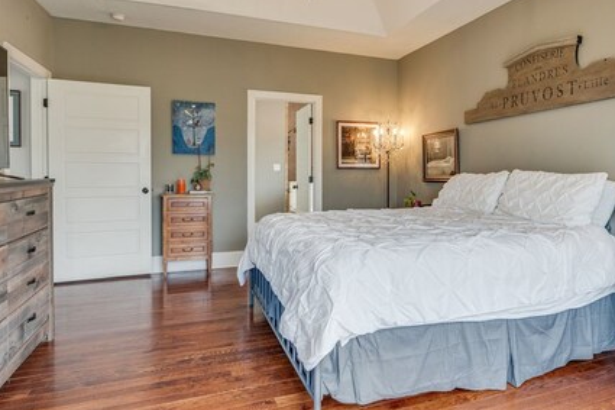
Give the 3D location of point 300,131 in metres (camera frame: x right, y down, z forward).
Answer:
(-0.08, -1.05, 6.34)

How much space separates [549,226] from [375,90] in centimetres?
385

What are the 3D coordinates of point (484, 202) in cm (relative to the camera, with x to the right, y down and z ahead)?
(147, -2, 356)

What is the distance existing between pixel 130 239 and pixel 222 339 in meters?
2.42

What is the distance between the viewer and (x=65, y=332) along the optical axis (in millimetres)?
3531

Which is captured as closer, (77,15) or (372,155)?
(77,15)

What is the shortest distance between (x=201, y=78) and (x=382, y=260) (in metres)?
4.16

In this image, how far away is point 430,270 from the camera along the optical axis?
212cm

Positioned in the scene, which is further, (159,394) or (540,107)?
(540,107)

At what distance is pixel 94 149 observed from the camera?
504cm

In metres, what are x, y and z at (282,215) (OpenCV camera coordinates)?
(-0.18, 0.07, 3.61)

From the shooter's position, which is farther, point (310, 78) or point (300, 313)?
point (310, 78)

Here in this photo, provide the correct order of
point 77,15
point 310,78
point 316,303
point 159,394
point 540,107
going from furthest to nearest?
point 310,78
point 77,15
point 540,107
point 159,394
point 316,303

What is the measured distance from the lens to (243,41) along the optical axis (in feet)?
18.3

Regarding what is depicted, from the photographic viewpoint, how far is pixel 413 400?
2274 mm

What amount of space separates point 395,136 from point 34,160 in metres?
4.11

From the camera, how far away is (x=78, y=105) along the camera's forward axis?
4948 millimetres

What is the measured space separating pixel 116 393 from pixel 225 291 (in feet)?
6.45

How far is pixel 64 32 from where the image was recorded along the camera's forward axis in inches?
199

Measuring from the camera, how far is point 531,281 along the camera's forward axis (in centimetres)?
227

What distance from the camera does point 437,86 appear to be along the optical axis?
202 inches

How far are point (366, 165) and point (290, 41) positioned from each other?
6.29 feet

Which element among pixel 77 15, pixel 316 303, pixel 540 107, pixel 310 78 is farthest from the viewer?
pixel 310 78
